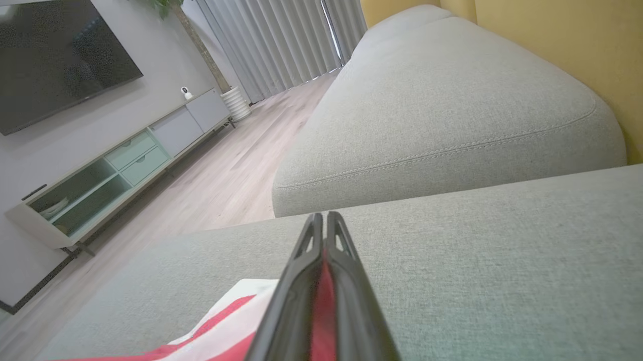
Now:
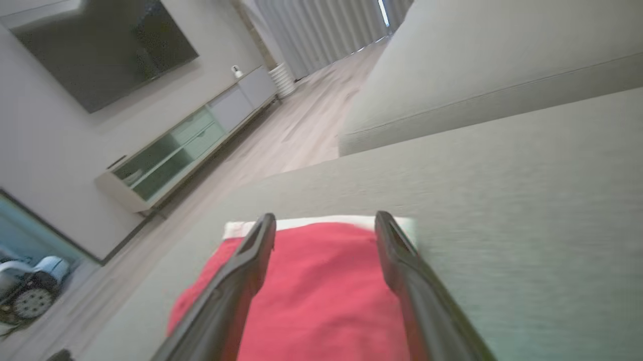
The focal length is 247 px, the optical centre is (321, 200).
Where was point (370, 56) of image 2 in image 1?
[323, 86]
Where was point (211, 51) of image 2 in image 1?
[157, 71]
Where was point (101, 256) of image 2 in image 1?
[11, 303]
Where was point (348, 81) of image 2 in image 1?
[301, 110]
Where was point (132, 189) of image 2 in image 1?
[53, 223]
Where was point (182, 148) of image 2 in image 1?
[117, 175]
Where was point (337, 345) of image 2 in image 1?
out of view
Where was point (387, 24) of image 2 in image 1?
[339, 56]
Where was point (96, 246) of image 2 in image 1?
[7, 291]
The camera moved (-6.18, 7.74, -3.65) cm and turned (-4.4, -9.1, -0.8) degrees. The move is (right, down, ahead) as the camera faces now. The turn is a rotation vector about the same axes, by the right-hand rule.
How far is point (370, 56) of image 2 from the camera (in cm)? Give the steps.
Match in image 1: (323, 86)
Lens distortion: small
Corrected for the turn = (323, 86) rotated by (4.4, 9.1, 0.8) degrees = (365, 60)
Disparity in x = 365 - 370 = -5 px, too small to triangulate
Estimated depth ≈ 265.5 cm
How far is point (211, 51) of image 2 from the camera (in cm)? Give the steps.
Match in image 1: (157, 71)
Lens distortion: small
Corrected for the turn = (157, 71) rotated by (4.4, 9.1, 0.8) degrees = (205, 56)
Disparity in x = 205 - 211 = -6 px, too small to triangulate
Estimated depth ≈ 267.5 cm
